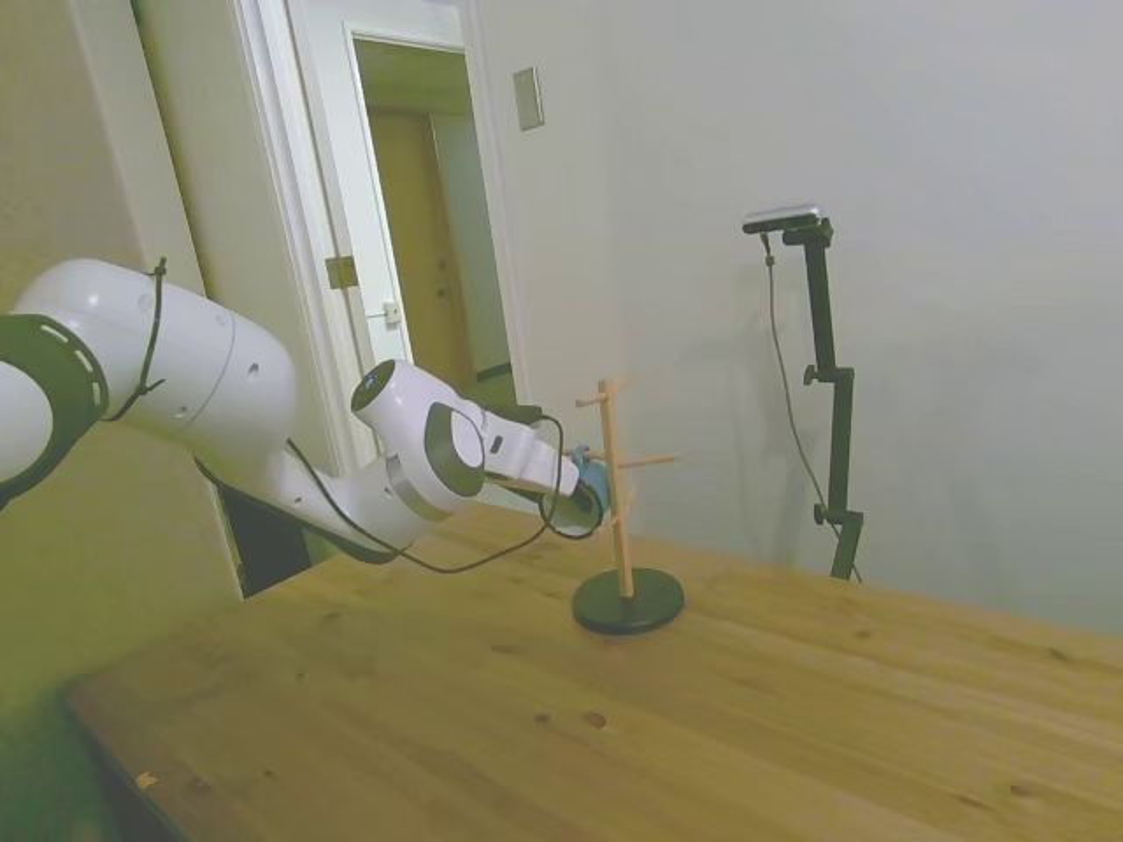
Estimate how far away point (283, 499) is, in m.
0.650
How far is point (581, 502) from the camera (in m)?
0.909
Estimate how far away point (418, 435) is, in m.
0.690
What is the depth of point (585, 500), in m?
0.916
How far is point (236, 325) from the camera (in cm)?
52.4
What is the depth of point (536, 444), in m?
0.797
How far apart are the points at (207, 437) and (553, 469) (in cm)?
38.0
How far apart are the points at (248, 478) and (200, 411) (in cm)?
11.2
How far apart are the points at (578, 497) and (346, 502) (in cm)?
30.9
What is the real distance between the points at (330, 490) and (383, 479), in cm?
6.1
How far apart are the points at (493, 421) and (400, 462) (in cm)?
15.1
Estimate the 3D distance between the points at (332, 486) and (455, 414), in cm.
14.6
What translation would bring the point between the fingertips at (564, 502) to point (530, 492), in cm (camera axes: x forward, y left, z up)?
0.8, 4.7, 1.4
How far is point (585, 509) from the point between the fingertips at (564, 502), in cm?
5.0
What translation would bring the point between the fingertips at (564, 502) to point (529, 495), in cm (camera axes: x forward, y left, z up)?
0.6, 4.9, 0.9
